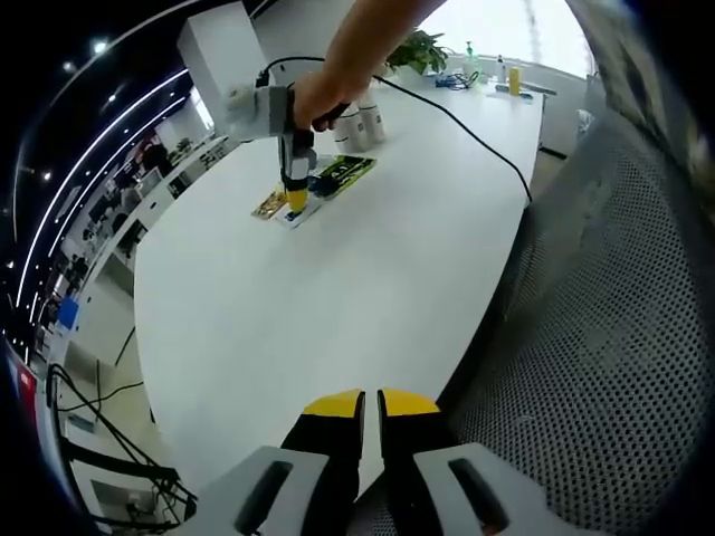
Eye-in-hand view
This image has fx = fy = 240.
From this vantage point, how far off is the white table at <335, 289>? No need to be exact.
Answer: 231 mm
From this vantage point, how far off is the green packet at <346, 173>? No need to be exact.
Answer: 358 mm
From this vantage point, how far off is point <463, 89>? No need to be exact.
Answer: 669 mm
